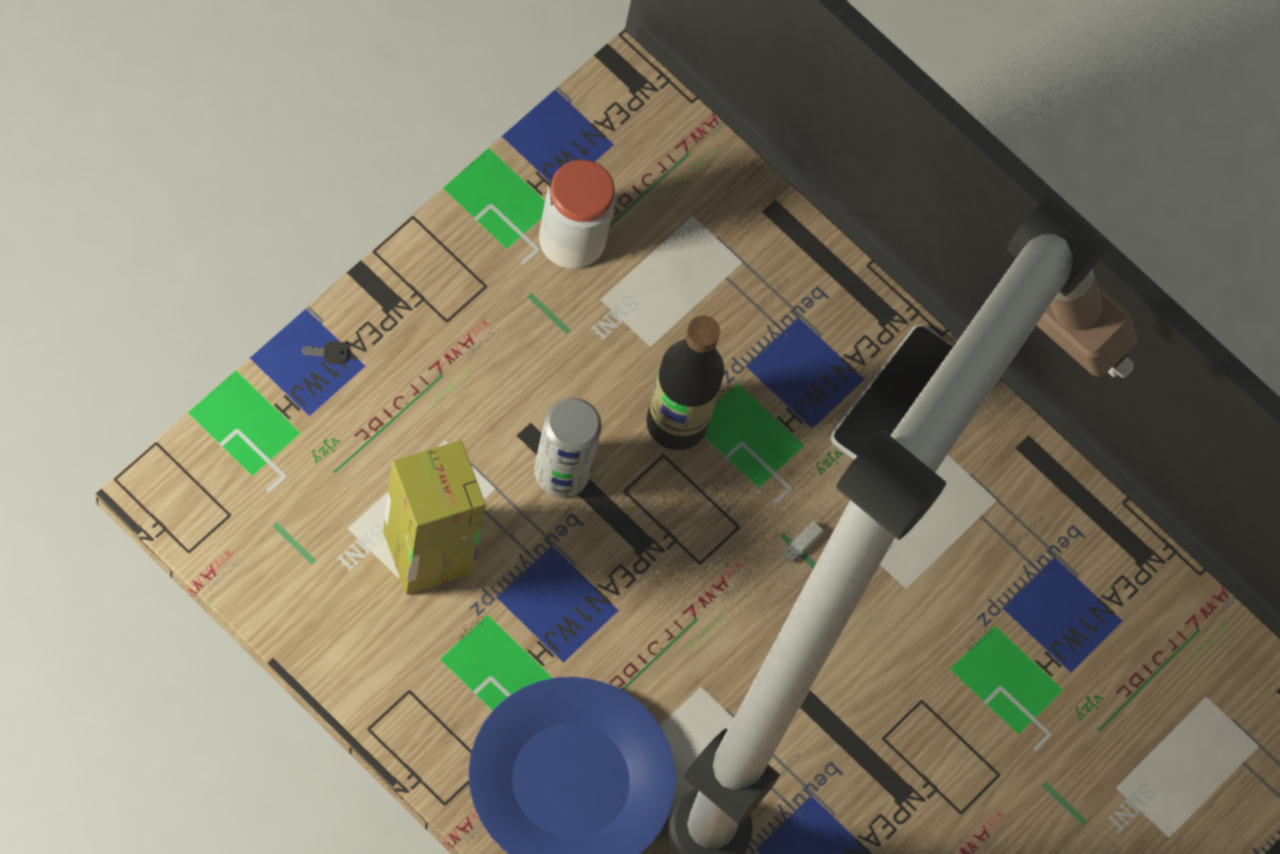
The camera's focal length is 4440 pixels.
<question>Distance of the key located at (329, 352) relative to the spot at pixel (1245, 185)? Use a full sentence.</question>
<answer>The spot at pixel (1245, 185) and the key located at (329, 352) sit about 1.48 meters from each other.</answer>
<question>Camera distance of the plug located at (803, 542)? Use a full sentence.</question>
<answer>In camera coordinates, the plug located at (803, 542) has a depth of 4.23 meters.</answer>
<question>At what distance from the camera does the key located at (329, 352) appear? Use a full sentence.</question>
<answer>The distance between the lens and the key located at (329, 352) is 4.26 meters.</answer>
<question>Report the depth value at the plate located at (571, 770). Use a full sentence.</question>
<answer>The distance from the camera to the plate located at (571, 770) is 4.13 meters.</answer>
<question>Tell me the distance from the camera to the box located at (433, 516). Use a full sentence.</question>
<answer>From the viewpoint of this photo, the box located at (433, 516) is 4.01 meters away.</answer>
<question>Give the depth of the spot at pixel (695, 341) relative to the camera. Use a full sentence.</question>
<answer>The spot at pixel (695, 341) appears at a camera distance of 4.05 meters.</answer>
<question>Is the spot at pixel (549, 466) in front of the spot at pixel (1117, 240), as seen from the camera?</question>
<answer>yes</answer>
